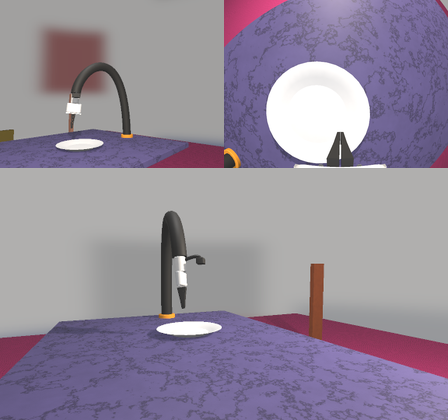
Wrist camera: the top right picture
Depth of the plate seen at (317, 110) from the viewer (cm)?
Approx. 26.9 centimetres.
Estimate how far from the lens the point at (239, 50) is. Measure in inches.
Approx. 10.6 inches.
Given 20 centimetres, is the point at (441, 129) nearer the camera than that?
No.
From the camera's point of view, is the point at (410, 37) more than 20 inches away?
No.
